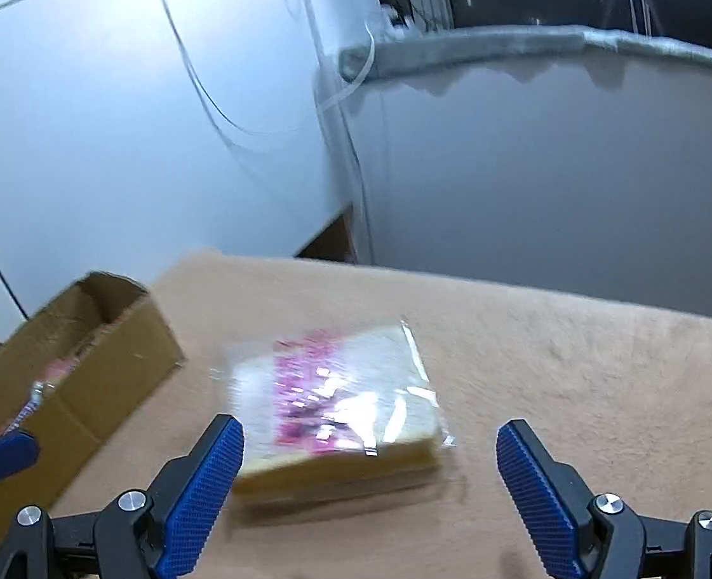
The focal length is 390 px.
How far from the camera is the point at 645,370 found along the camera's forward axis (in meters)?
0.18

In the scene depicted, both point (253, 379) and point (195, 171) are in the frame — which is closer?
point (253, 379)

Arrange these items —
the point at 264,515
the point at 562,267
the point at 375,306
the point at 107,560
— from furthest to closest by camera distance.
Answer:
the point at 562,267
the point at 375,306
the point at 264,515
the point at 107,560

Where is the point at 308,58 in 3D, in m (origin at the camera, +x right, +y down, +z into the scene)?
(-0.088, -0.429, 0.631)

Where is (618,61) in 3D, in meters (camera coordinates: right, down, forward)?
(0.386, -0.354, 0.415)

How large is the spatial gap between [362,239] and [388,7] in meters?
0.63

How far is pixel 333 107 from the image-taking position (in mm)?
687

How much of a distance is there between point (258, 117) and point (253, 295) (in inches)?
14.04

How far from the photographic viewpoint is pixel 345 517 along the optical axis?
0.532 feet

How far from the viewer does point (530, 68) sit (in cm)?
49.9

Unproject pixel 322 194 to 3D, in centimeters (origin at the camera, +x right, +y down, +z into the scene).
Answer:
(-6.5, -18.4, 73.9)

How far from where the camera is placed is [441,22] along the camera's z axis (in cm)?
111.9

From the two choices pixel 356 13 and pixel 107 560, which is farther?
pixel 356 13

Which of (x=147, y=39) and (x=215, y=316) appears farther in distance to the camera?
(x=147, y=39)

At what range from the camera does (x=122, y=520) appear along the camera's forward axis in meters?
0.06

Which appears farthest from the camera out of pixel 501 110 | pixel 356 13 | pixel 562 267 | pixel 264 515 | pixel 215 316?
pixel 356 13

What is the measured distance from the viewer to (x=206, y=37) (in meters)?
0.44

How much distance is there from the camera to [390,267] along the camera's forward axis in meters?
0.87

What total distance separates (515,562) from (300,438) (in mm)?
112

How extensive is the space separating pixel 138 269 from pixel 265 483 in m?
0.37

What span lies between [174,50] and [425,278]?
432mm

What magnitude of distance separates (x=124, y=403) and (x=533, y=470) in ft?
0.88

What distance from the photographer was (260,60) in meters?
0.53
